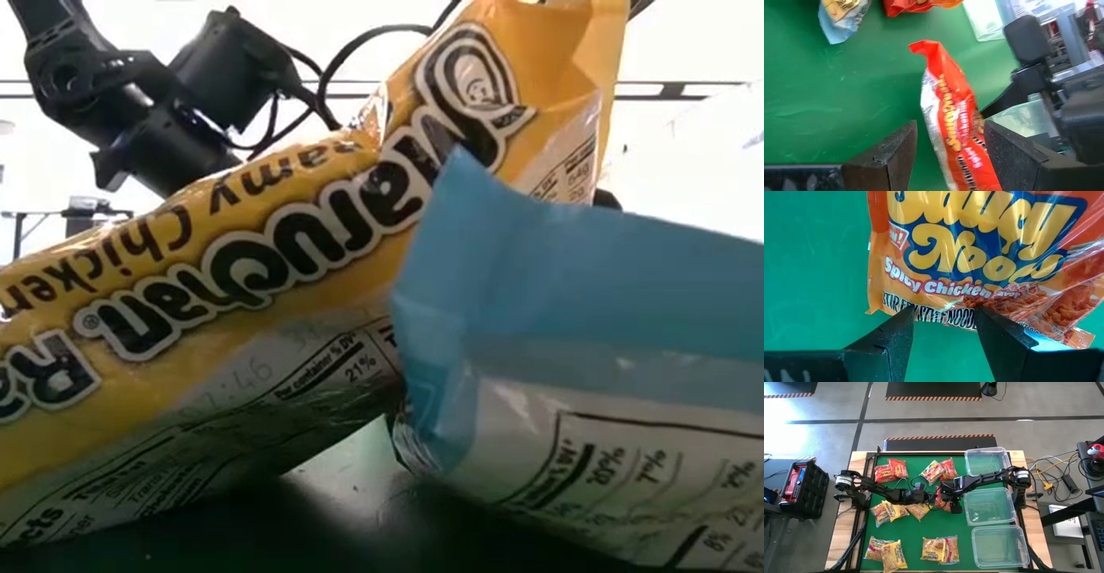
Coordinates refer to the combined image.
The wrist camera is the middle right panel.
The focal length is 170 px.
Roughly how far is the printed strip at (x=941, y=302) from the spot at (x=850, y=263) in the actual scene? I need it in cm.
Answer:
7.9 centimeters
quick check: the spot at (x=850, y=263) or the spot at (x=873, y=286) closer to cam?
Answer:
The spot at (x=873, y=286)
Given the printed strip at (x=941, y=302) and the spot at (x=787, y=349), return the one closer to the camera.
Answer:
The printed strip at (x=941, y=302)
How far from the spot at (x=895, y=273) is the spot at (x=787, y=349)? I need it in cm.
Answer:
12.8 centimeters
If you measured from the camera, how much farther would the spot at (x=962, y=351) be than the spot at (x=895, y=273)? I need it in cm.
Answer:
3.9 centimeters
